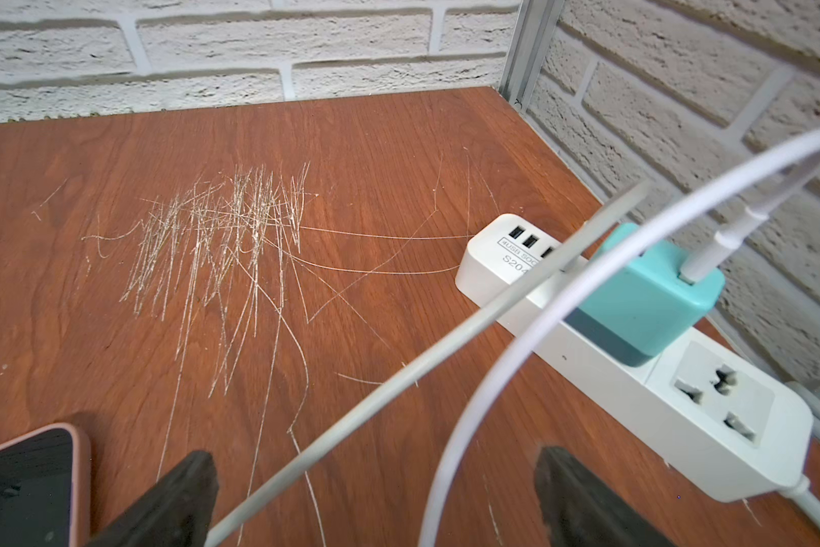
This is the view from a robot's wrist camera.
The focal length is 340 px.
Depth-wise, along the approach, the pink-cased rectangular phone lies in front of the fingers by 3.4cm.
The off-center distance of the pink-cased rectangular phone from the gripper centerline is 15.7cm to the left.
